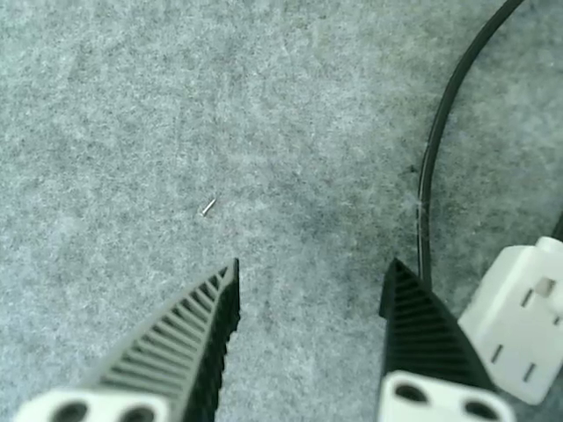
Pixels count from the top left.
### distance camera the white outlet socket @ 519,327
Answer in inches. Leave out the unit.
5.3

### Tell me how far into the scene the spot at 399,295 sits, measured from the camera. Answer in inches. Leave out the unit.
4.1

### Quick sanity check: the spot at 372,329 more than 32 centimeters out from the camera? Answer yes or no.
No

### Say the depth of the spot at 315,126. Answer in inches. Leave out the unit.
6.6

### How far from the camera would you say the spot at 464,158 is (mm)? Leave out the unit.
159

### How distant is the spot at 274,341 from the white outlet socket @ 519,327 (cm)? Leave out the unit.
9.0

